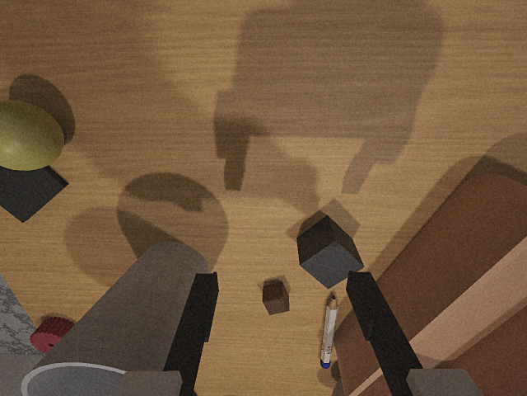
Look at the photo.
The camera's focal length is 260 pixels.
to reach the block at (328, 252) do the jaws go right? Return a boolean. true
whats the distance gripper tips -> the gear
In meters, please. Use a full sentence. From the fingertips, the distance to the gear comes to 0.274 m.
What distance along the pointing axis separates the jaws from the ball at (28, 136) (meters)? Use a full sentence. The forward offset of the ball at (28, 136) from the gripper's fingertips along the tool axis is 0.036 m.
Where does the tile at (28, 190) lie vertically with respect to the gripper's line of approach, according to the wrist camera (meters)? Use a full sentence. In the wrist view, the vertical jog that puts the tool tip in line with the tile at (28, 190) is 0.027 m up.
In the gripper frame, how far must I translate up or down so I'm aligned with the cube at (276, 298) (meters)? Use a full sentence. The up/down offset of the cube at (276, 298) from the tool axis, in the end effector's frame, is 0.068 m down.
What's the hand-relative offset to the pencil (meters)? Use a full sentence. Relative to the jaws and in their own frame, the pencil is 0.054 m to the right, 0.123 m down and 0.059 m forward.
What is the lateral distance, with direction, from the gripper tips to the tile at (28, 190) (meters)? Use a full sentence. Centering the tool tip on the tile at (28, 190) calls for a sideways translation of 0.194 m to the left.
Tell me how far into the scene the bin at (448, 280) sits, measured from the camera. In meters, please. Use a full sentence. The bin sits 0.168 m from the camera.
